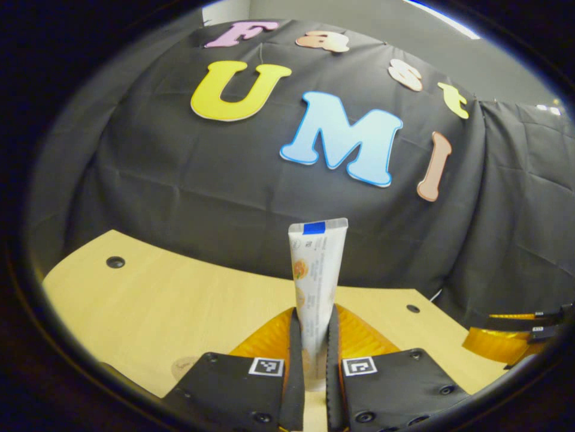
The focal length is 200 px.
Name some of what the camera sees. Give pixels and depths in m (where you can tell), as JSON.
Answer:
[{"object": "wooden desktop", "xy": [171, 305], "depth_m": 0.330}, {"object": "coaster", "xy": [184, 365]}, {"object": "white toothpaste tube", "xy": [318, 264], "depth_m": 0.101}]

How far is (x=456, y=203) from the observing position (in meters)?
0.707

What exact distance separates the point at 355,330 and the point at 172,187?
0.793 meters

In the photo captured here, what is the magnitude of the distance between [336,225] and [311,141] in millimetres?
649

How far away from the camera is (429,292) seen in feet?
2.684

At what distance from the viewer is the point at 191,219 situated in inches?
27.47

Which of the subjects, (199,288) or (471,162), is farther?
(471,162)

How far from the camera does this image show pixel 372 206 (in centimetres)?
71.1

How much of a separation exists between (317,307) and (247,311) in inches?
15.09

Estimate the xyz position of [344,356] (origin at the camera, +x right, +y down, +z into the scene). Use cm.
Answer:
(2.5, 7.9, 6.7)

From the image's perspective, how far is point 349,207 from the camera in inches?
27.91

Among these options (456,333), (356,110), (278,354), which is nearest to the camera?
(278,354)

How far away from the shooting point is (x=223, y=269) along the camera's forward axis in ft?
1.927

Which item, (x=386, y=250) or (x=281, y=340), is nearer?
(x=281, y=340)

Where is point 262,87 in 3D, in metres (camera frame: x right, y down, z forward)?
(-0.128, -0.592, 0.614)

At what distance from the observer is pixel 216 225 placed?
0.707 metres

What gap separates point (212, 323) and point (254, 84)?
911 millimetres

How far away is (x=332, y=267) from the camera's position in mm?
104
